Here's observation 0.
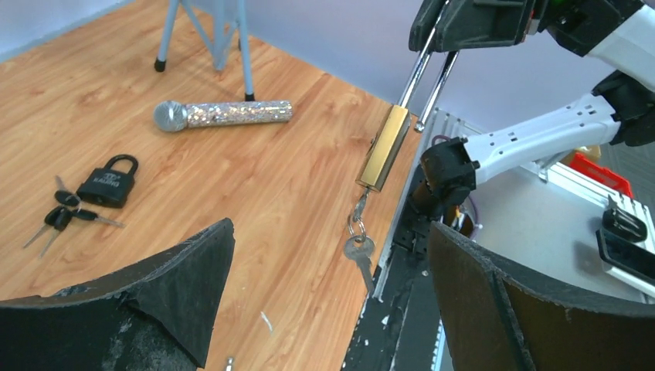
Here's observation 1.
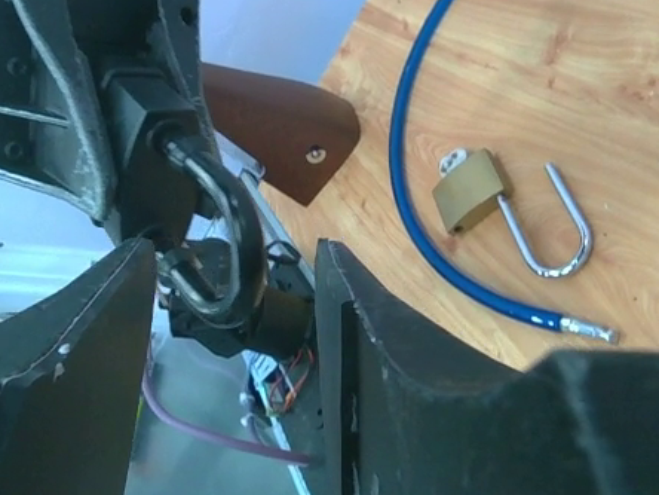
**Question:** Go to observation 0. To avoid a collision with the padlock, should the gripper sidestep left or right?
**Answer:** right

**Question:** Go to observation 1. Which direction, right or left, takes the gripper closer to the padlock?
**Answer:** right

